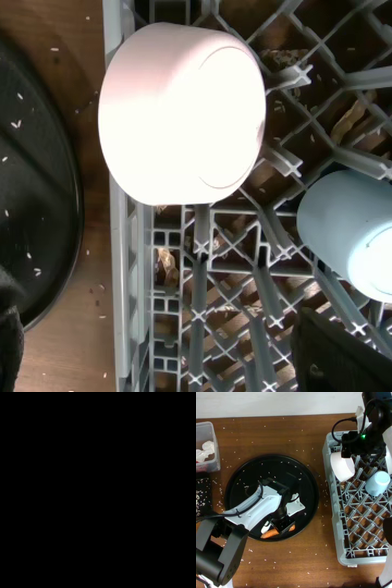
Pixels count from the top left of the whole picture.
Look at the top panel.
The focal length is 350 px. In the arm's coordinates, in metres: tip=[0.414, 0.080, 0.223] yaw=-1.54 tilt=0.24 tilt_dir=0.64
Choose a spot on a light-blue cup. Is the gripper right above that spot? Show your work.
Light-blue cup: pixel (378, 240)
Where the gripper would land: (181, 204)
Error right in the image ≈ 0.112 m
Error up in the image ≈ -0.012 m
Image right, in the arm's axes = (cos(yaw), sin(yaw)) = (cos(-1.54), sin(-1.54)) = (0.031, -1.000)
Image up, in the arm's axes = (-sin(yaw), cos(yaw)) = (1.000, 0.031)
Move = error right × image right + error up × image up = 0.112 × (0.031, -1.000) + (-0.012) × (1.000, 0.031) = (-0.009, -0.112) m
New position = tip + move = (0.414, 0.080) + (-0.009, -0.112) = (0.405, -0.032) m
Length of the move = √((-0.009)² + (-0.112)²) = 0.112 m
Lined up (within 0.02 m)? 0.112 ≥ 0.02, so no
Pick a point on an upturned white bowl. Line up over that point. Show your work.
Upturned white bowl: pixel (182, 104)
Where the gripper would land: (181, 204)
Error right in the image ≈ 0.001 m
Error up in the image ≈ 0.060 m
Image right, in the arm's axes = (cos(yaw), sin(yaw)) = (cos(-1.54), sin(-1.54)) = (0.031, -1.000)
Image up, in the arm's axes = (-sin(yaw), cos(yaw)) = (1.000, 0.031)
Move = error right × image right + error up × image up = 0.001 × (0.031, -1.000) + 0.060 × (1.000, 0.031) = (0.060, 0.001) m
New position = tip + move = (0.414, 0.080) + (0.060, 0.001) = (0.474, 0.081) m
Length of the move = √(0.060² + 0.001²) = 0.060 m
Lined up before the move (within 0.02 m)? 0.060 ≥ 0.02, so no
